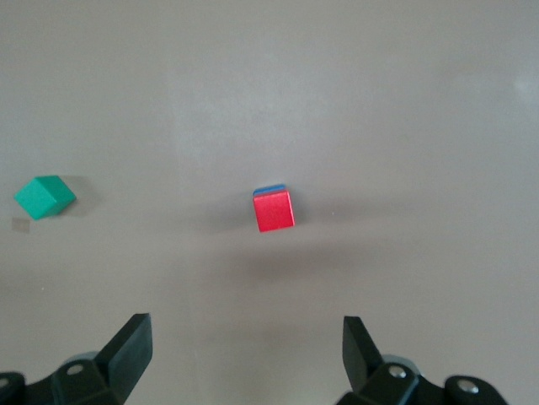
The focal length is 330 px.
What's the red block at (274, 210)'s width?
Options: 5.0 cm | 9.0 cm
5.0 cm

Quick check: how far is the red block at (274, 210) from the green block at (45, 197)?
Options: 16.8 cm | 35.4 cm | 24.3 cm | 51.4 cm
35.4 cm

